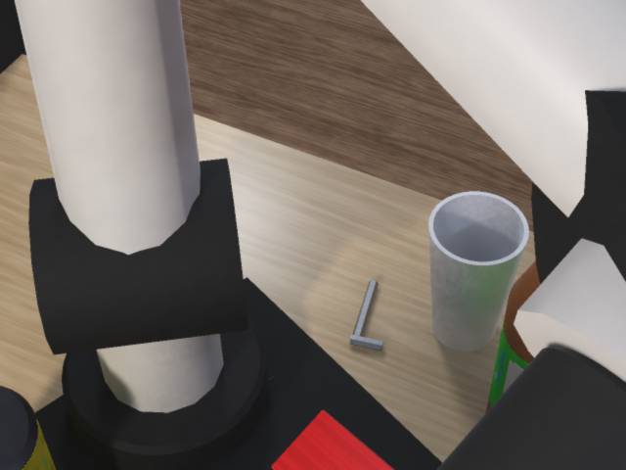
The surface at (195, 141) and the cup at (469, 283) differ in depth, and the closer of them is the surface at (195, 141).
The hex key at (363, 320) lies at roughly 31 in from the camera.
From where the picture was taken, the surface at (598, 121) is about 12 in away.
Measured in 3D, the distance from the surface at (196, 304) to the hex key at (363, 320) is 8 in.
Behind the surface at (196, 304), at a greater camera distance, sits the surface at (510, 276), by 4 in.
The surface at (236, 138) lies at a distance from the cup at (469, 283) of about 12 in.
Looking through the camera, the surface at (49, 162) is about 36 in away.
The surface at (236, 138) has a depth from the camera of 36 in.
